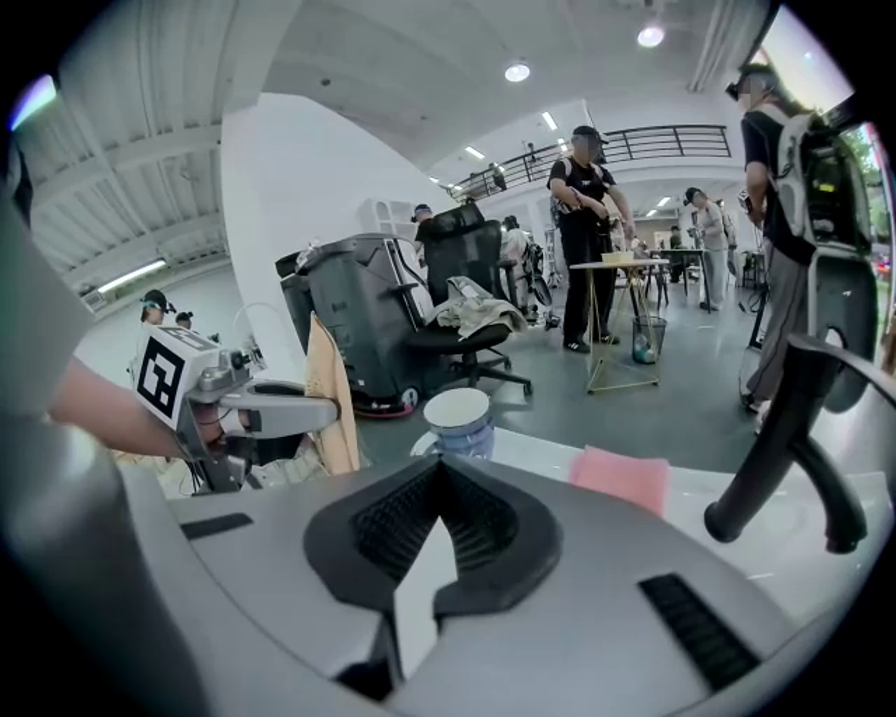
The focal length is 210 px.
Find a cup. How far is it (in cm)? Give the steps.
Pixel: (458, 416)
Opposite edges: (429, 423), (492, 423)
Size in the image = 492 - 429 = 63 px
Actual size ≈ 6.7 cm
Distance = focal length × actual size / size in the image = 210 × 6.7 / 63 = 22.3 cm
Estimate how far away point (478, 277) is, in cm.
123.7
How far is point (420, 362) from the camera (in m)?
1.346
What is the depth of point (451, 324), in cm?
117.8
